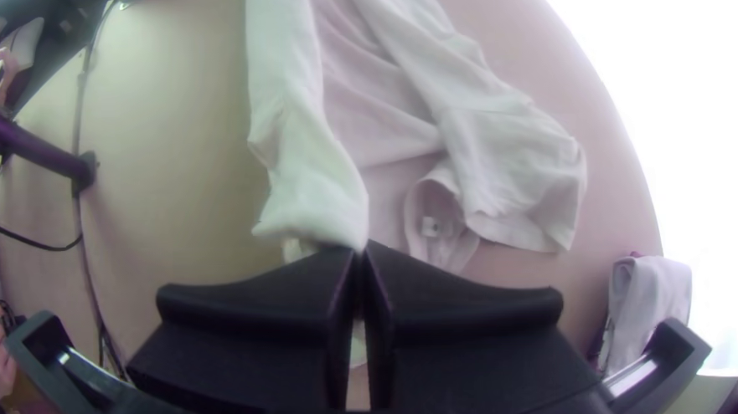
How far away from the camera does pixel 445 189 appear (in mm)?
240

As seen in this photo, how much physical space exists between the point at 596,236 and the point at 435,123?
9.68 inches

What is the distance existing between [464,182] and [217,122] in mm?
236

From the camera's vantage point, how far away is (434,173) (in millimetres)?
231

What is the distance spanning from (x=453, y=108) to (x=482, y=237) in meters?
0.122

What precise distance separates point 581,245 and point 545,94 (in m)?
0.190

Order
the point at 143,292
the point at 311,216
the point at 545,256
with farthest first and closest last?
the point at 545,256, the point at 143,292, the point at 311,216

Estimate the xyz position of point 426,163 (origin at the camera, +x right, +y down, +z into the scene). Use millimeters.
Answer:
(52, -38, 253)

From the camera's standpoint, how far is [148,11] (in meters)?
0.258

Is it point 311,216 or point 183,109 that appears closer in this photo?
point 311,216

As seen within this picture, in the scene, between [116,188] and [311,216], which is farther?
[116,188]

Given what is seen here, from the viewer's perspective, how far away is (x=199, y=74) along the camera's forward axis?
251 millimetres

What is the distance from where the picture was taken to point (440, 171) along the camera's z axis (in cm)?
23.2

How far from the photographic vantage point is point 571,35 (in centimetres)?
32.3

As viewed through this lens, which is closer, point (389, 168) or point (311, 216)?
point (311, 216)

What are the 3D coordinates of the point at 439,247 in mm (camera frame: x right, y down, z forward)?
(61, 36, 246)

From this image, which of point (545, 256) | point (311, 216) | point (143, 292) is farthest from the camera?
point (545, 256)

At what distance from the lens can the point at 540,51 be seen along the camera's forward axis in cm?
30.3

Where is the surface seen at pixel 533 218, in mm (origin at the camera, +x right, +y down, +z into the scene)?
(164, 16, 256)

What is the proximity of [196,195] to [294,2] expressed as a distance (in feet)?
0.638

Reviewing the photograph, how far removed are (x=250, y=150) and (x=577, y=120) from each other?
390mm

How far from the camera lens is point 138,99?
0.239 metres

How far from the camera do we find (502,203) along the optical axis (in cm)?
23.1
